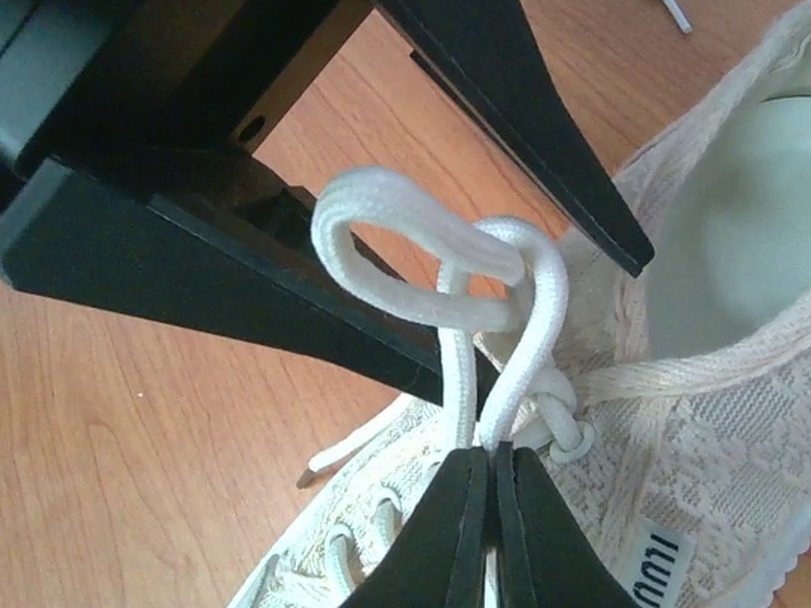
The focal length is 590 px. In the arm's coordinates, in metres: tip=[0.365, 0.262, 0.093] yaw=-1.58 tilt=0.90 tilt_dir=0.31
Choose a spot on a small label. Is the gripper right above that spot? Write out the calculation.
Small label: pixel (659, 557)
Spot straight below the gripper: (490, 478)
Error right in the picture ≈ 0.022 m
Error up in the picture ≈ -0.013 m
Picture right, in the arm's axes = (cos(yaw), sin(yaw)) = (cos(-1.58), sin(-1.58)) = (-0.009, -1.000)
Picture up, in the arm's axes = (-sin(yaw), cos(yaw)) = (1.000, -0.009)
Move = error right × picture right + error up × picture up = 0.022 × (-0.009, -1.000) + (-0.013) × (1.000, -0.009) = (-0.013, -0.022) m
Goal = tip + move = (0.365, 0.262) + (-0.013, -0.022) = (0.352, 0.240) m
Distance to move = √((-0.013)² + (-0.022)²) = 0.026 m
Lined up (within 0.02 m)? 0.026 ≥ 0.02, so no
